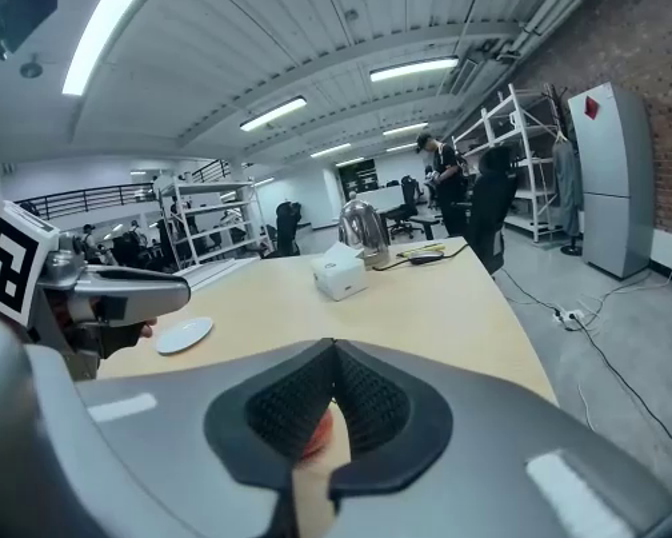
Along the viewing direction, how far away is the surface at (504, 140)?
198.0 cm

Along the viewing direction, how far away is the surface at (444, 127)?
397.6 cm

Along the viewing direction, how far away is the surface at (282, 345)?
35.6 cm

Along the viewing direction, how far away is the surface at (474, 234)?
102.6 cm

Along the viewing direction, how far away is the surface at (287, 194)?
488.0 cm

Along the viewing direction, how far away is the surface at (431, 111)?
366.5 cm

